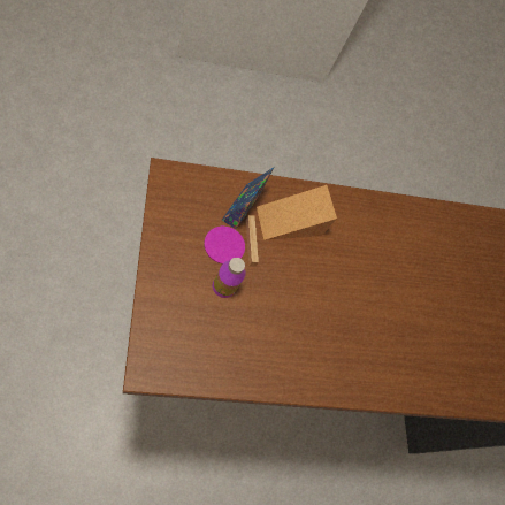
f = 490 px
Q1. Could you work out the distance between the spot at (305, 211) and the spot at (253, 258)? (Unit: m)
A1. 0.163 meters

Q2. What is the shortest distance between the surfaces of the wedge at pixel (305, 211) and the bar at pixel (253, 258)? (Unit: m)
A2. 0.018 meters

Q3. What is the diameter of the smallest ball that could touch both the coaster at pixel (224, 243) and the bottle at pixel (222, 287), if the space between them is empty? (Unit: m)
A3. 0.026 meters

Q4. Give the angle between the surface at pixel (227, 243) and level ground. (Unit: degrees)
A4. 0 degrees

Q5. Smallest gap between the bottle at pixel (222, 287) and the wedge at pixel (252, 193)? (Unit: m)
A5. 0.117 meters

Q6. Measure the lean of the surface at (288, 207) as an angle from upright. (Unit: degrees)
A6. 59 degrees

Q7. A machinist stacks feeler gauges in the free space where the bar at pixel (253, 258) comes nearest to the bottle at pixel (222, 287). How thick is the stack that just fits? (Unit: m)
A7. 0.051 meters

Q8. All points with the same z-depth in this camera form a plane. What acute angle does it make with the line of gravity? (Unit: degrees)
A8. 61 degrees

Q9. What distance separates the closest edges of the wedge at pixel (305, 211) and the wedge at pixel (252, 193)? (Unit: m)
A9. 0.009 meters

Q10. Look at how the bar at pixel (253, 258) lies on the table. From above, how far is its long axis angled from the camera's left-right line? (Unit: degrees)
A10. 86 degrees

